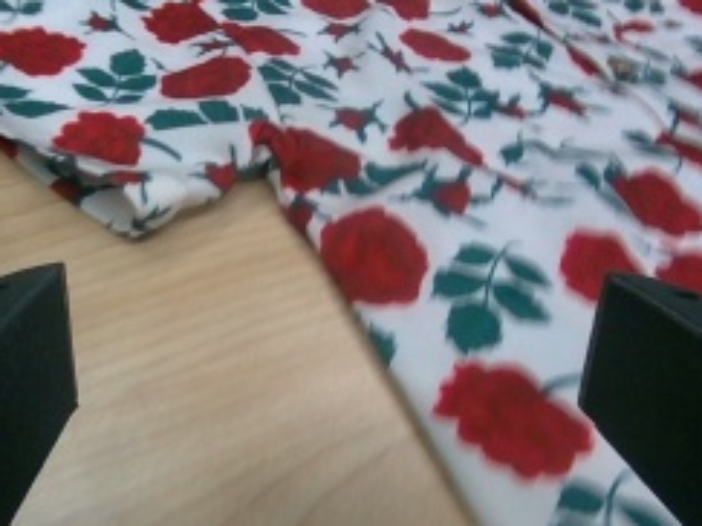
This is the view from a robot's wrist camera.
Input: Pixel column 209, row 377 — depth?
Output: 15.2 cm
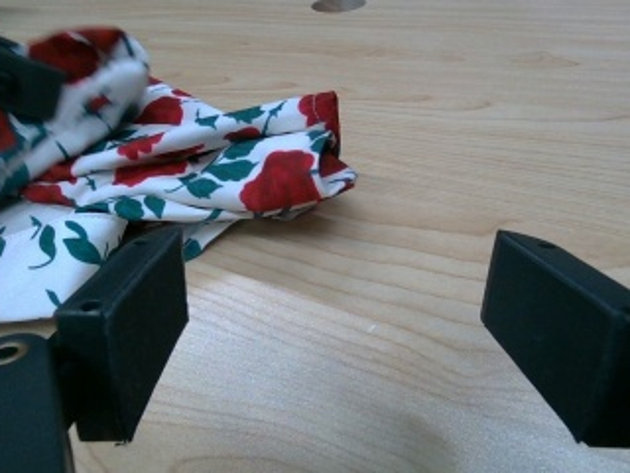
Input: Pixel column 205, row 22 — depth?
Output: 38.4 cm
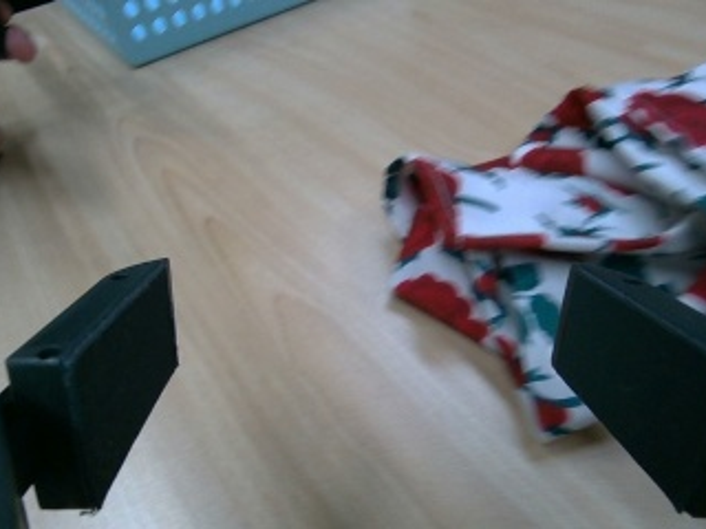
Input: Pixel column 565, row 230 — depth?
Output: 15.6 cm
